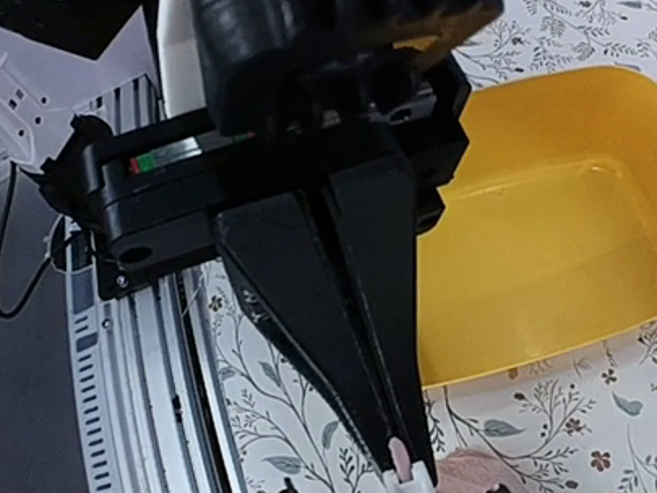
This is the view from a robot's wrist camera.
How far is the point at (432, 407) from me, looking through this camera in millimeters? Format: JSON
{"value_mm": 422}
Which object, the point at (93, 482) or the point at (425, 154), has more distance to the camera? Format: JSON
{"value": "point at (93, 482)"}
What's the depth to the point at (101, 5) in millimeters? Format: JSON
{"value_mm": 180}
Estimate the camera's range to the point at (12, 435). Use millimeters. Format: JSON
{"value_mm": 504}
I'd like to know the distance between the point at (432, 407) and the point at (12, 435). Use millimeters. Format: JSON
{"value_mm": 435}
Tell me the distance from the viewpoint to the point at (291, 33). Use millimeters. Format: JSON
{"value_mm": 49}
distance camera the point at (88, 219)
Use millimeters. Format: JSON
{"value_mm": 546}
